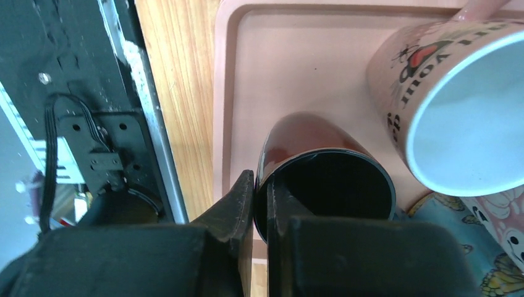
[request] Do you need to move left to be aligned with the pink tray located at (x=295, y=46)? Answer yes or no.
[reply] no
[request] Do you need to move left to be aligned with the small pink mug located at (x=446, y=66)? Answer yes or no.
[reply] no
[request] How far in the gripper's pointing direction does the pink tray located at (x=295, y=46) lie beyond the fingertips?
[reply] approximately 7.8 cm
